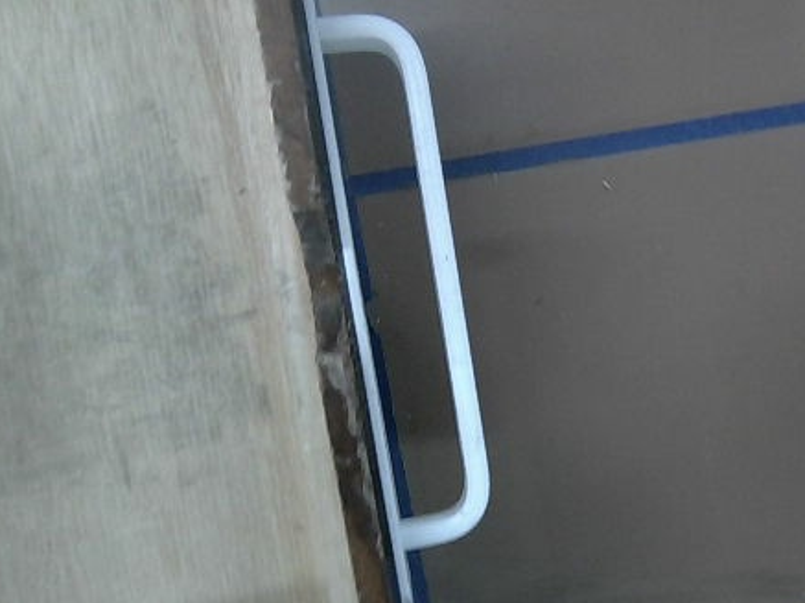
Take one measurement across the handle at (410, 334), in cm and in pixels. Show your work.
Physical size ≈ 16.3 cm
Endpoints: (361, 14), (443, 543)
Size in pixels = √((443 - 361)² + (543 - 14)²) = 535 px
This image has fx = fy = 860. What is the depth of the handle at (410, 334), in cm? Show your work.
Depth = focal length × physical size / size in pixels = 860 × 16.3 / 535 = 26.2 cm
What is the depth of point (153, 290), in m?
0.289
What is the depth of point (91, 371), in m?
0.288
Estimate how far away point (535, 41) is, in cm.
39.6
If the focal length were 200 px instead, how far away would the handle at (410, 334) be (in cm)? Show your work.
Depth = focal length × physical size / size in pixels = 200 × 16.3 / 535 = 6.1 cm
